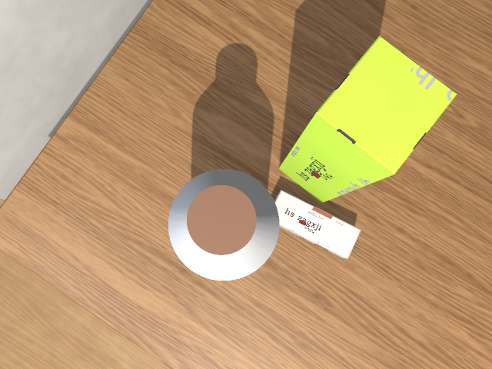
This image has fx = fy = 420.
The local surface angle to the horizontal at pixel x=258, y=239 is 63°.
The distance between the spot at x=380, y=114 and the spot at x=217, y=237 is 96 millimeters.
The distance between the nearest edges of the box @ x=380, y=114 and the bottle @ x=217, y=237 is 37 millimeters.
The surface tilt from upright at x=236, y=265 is 28°.
